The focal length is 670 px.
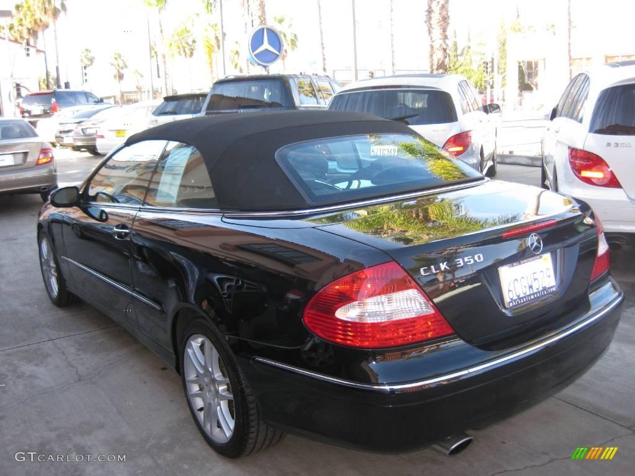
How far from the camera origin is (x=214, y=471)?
3.06 meters

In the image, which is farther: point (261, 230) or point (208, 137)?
point (208, 137)

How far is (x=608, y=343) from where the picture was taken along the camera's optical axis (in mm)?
3102

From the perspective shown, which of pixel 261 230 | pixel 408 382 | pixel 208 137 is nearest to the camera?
pixel 408 382

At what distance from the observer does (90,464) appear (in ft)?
10.4

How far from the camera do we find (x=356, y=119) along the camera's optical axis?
3.99 metres

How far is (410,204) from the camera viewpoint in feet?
10.4

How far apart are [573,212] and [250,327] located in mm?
1572

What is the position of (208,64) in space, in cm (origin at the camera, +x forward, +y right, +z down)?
(4800, -784, -1247)

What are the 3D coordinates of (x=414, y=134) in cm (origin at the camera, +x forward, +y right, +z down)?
(420, 61, -65)

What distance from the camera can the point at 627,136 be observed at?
518 centimetres

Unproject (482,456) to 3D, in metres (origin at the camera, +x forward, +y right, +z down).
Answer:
(3.07, 0.75, 1.00)

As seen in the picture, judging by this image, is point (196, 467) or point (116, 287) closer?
point (196, 467)

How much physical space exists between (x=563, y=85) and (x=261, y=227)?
24.9 metres

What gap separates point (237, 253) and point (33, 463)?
1.47 metres

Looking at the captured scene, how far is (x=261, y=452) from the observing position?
10.4 feet

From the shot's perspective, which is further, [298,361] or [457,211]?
[457,211]

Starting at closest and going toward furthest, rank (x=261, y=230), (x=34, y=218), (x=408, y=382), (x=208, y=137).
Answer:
(x=408, y=382) → (x=261, y=230) → (x=208, y=137) → (x=34, y=218)

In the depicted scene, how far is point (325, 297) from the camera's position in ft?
8.11

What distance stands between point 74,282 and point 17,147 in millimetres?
6196

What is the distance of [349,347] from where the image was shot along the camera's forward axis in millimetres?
2426

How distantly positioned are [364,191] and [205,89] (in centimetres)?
1384

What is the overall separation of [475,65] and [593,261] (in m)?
79.5
